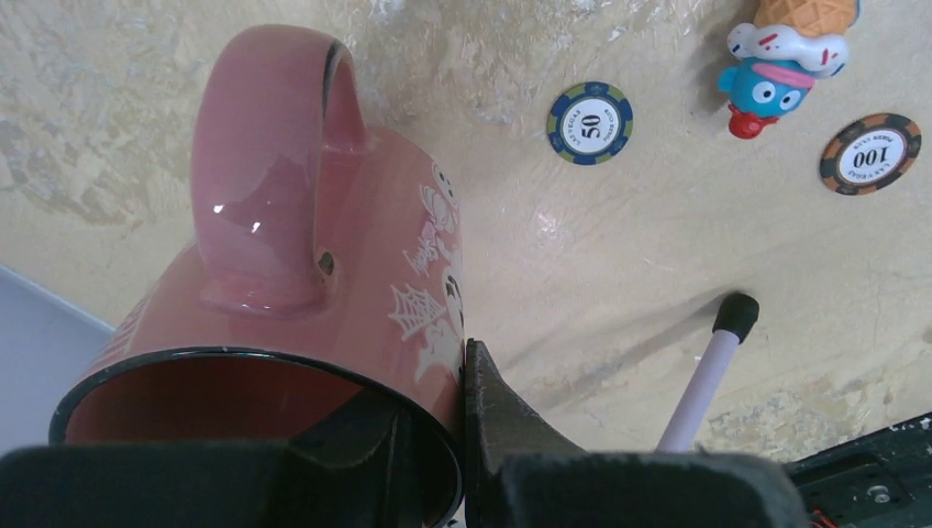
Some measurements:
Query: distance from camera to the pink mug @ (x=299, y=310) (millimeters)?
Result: around 85 mm
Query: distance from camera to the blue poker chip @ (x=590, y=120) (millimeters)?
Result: around 223 mm
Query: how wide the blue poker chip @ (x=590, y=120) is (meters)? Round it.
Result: around 0.04 m
